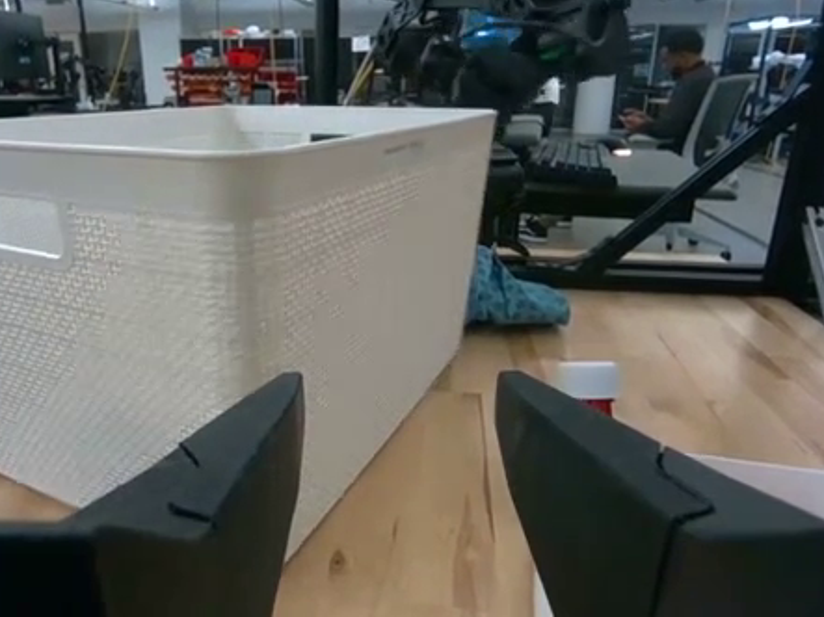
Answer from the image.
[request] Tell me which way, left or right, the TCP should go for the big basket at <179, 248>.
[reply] left
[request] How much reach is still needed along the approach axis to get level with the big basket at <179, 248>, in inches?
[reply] 5.3
